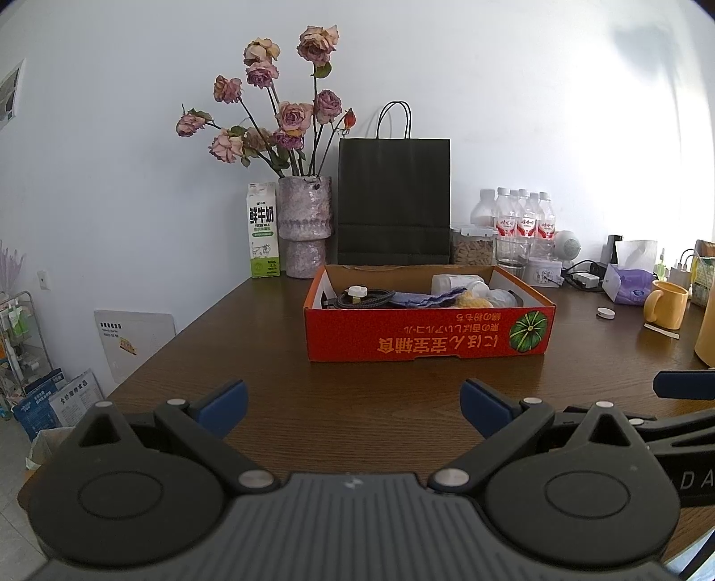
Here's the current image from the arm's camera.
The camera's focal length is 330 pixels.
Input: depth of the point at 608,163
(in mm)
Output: 708
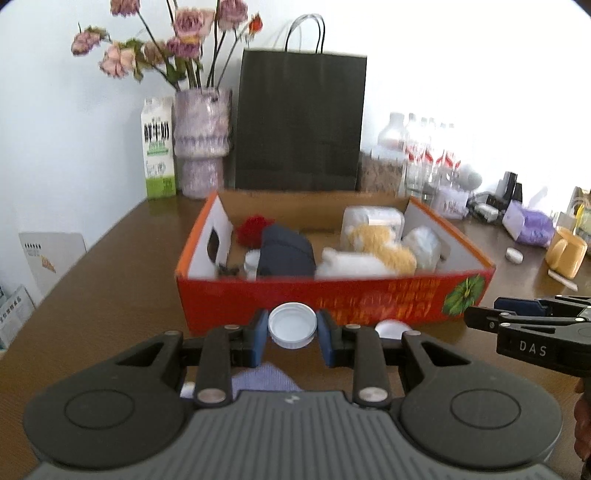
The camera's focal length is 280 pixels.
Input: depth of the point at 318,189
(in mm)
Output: 570
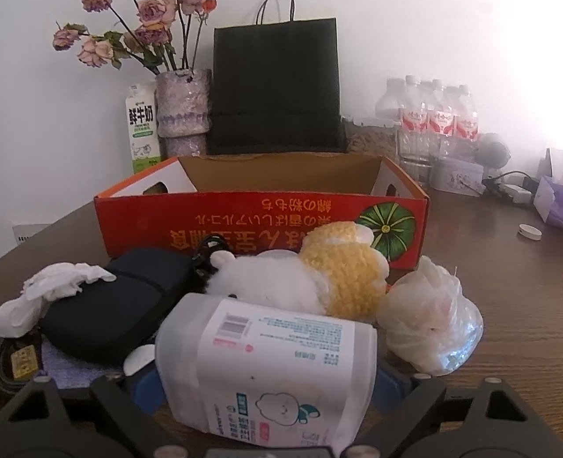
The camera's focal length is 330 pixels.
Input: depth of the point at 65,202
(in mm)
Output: 920
